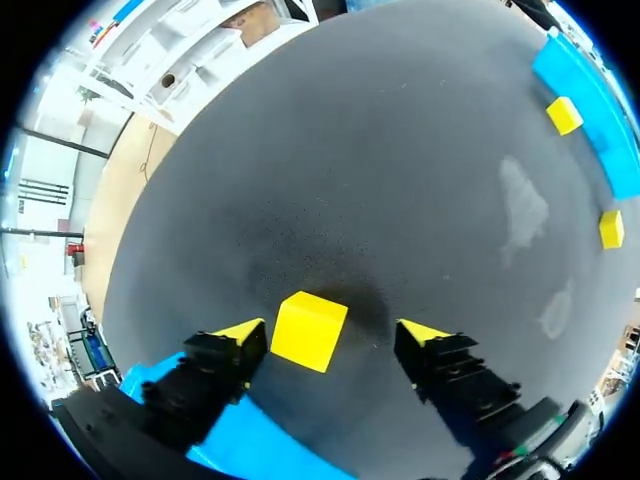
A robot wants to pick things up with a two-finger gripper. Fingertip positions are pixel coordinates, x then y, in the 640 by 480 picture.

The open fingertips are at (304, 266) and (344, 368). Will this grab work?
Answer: Yes

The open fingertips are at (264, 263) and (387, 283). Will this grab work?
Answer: No

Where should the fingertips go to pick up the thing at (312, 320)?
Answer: [[273, 308], [359, 338]]

